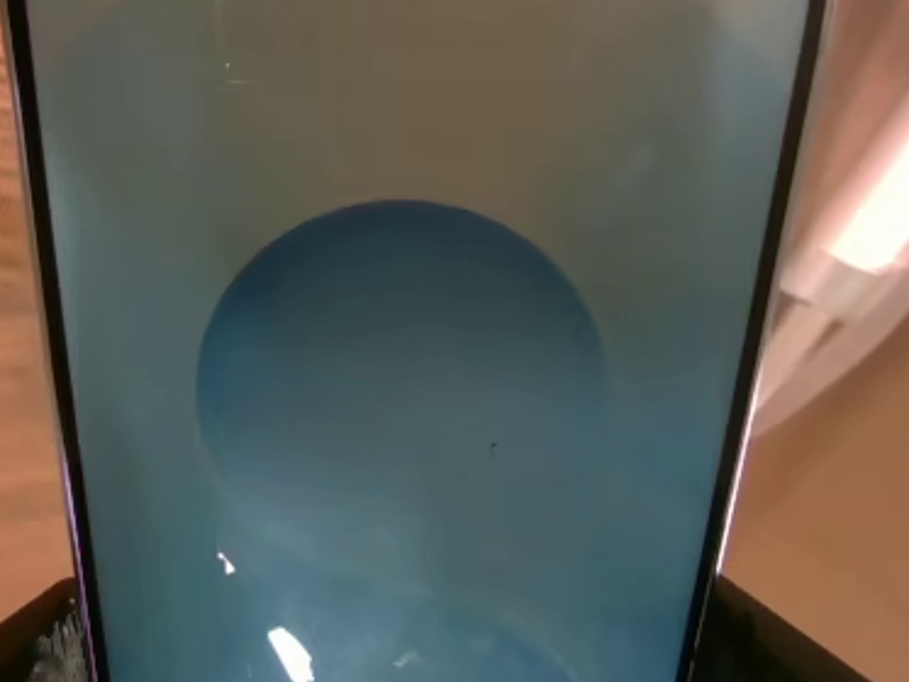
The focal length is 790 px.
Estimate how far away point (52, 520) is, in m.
0.20
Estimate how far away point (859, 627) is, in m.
0.76
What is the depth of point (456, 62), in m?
0.07
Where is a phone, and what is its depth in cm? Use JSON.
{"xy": [408, 120], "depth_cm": 7.3}
